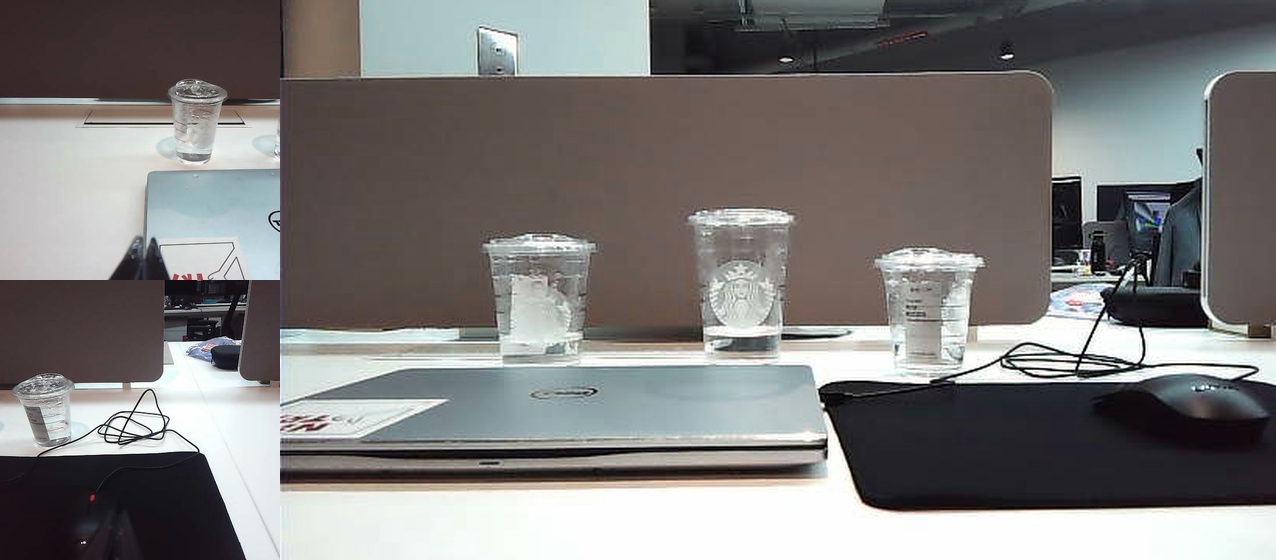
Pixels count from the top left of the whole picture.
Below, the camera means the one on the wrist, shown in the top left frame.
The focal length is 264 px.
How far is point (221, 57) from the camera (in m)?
0.68
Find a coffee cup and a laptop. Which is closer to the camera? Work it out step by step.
Coffee cup: at (196, 124), depth: about 42.2 cm
Laptop: at (243, 203), depth: about 34.0 cm
Depths: 34.0 < 42.2
Answer: laptop
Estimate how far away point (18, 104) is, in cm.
71.4
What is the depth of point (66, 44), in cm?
64.5
